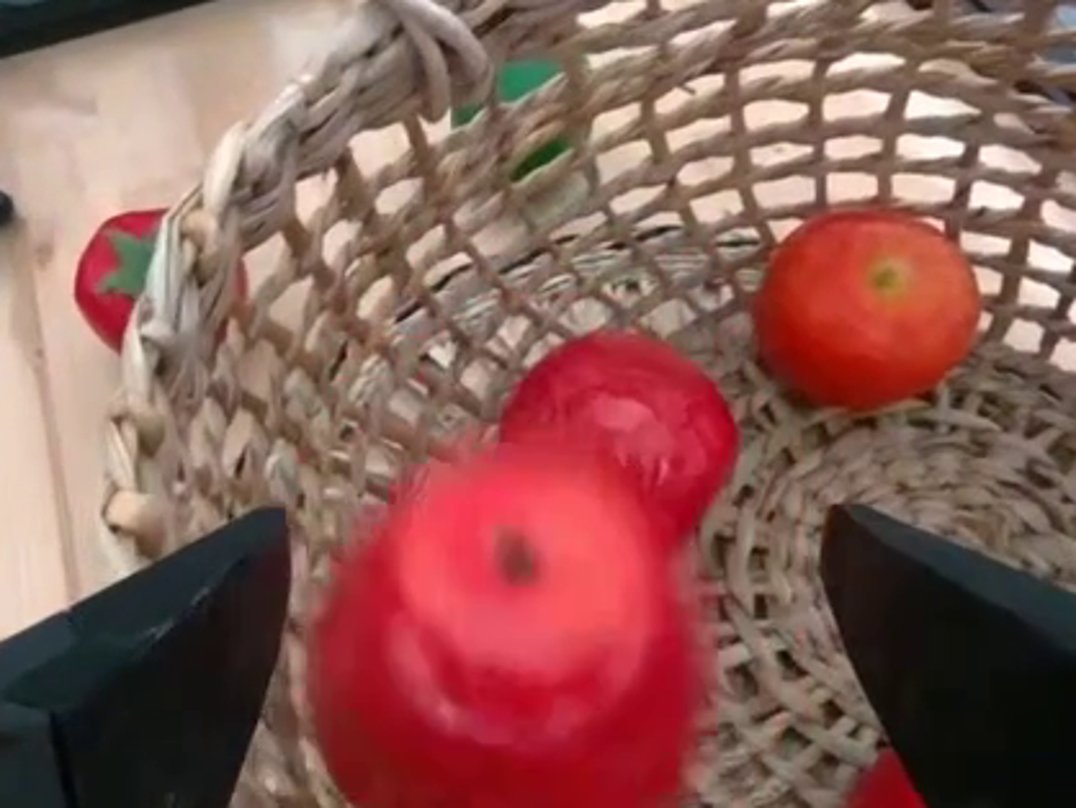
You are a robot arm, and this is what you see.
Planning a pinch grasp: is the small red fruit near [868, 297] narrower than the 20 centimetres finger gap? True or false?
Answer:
true
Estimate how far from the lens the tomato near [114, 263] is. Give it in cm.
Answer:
~31.7 centimetres
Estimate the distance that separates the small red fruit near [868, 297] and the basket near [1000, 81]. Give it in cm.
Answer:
~7.4 centimetres
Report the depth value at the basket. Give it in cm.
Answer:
~24.7 centimetres
